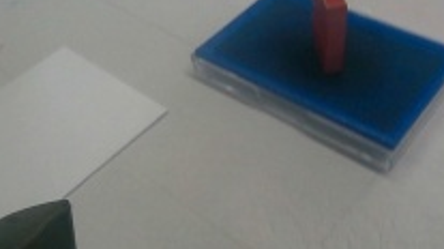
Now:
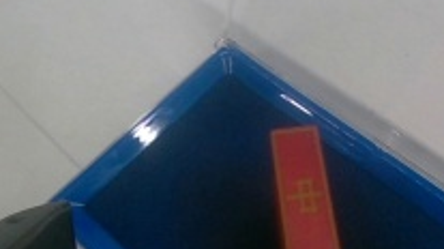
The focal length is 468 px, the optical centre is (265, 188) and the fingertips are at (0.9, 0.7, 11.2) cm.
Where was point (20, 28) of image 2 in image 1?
out of view
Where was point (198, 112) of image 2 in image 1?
[264, 13]
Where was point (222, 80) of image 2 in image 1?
[274, 0]
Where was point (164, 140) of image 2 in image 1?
[248, 24]
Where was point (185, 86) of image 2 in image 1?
[256, 3]
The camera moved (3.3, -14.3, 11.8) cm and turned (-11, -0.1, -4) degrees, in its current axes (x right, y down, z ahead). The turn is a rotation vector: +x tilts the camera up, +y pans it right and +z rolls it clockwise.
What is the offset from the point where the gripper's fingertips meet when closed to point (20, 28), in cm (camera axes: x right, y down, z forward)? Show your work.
In image 1: out of view, so can't triangulate
Depth by eye ≈ 19.4 cm
Right of the camera = (x − centre x) × depth / focal length = (20 − 265) × 19.4 / 468 = -10.2 cm
Down from the camera = (y − centre y) × depth / focal length = (28 − 188) × 19.4 / 468 = -6.6 cm
Offset = (right, down, depth) − fingertips = (-10.2, -6.6, 19.4) − (0.9, 0.7, 11.2) = (-11.1, -7.3, 8.2) cm
Between the fingers? no
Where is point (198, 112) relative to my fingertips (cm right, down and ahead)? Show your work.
In image 1: (264, 13)
Lens distortion: small
With the camera's turn undone = (264, 13) rotated by (11, 0.1, 4) degrees = (282, -98)
Shift in y = -98 − 112 = -210 px
Pixels from centre = -98 − 188 = -286 px
Depth = (focal length × move down − pixels from centre × move ahead) / shift = (468 × (-14.3) − (-286) × 11.8) / (-210) = (-6692.4 − (-3374.8)) / (-210) = -3317.6 / (-210) = 15.8 cm
Right of the camera = (x − centre x) × depth / focal length = (198 − 265) × 15.8 / 468 = -2.3 cm
Down from the camera = (y − centre y) × depth / focal length = (112 − 188) × 15.8 / 468 = -2.6 cm
Offset = (right, down, depth) − fingertips = (-2.3, -2.6, 15.8) − (0.9, 0.7, 11.2) = (-3.2, -3.3, 4.6) cm
Between the fingers? no
